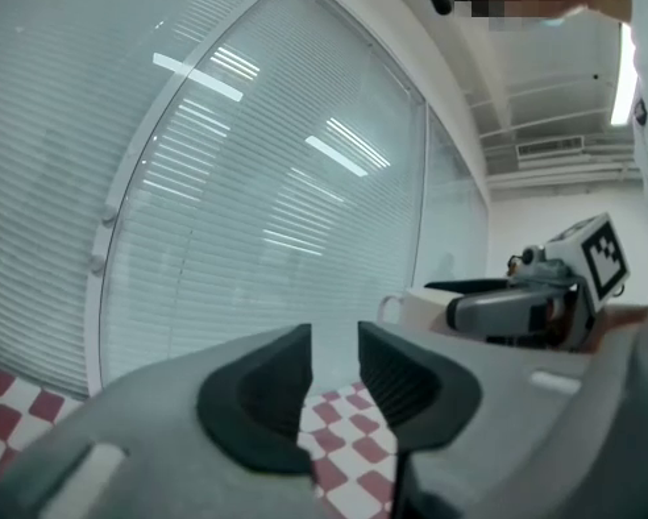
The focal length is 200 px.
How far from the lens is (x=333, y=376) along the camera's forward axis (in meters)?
0.73

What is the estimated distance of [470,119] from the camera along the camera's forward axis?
1.86 meters

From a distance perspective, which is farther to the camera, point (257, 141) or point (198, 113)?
point (257, 141)

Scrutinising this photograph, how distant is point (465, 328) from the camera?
11.8 cm

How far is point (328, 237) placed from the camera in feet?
2.13

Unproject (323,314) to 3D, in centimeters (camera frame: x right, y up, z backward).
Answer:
(-0.2, -18.4, -66.7)

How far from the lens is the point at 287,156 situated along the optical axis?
1.709ft

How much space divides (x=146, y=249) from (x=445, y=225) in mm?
1580

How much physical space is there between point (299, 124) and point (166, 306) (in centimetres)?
61.7

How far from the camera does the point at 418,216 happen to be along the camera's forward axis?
1.00 metres

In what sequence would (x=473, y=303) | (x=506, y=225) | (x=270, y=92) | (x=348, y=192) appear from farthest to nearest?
(x=506, y=225) > (x=348, y=192) > (x=270, y=92) > (x=473, y=303)

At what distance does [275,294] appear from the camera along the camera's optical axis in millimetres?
554

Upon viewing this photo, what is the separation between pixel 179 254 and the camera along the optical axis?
0.39 metres

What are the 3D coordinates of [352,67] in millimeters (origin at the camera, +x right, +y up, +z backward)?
(124, 836, -626)

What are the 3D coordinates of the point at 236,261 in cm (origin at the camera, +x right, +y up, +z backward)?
(-21.9, -0.9, -47.8)

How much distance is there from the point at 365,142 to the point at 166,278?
0.81 metres

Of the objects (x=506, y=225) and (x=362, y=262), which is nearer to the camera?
(x=362, y=262)

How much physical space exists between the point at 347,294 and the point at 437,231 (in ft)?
2.84

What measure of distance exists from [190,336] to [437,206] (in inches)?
55.79

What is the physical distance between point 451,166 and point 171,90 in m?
1.77

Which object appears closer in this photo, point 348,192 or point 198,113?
point 198,113

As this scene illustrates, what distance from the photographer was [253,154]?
460mm

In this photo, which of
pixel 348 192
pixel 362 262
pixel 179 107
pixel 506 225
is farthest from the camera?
pixel 506 225
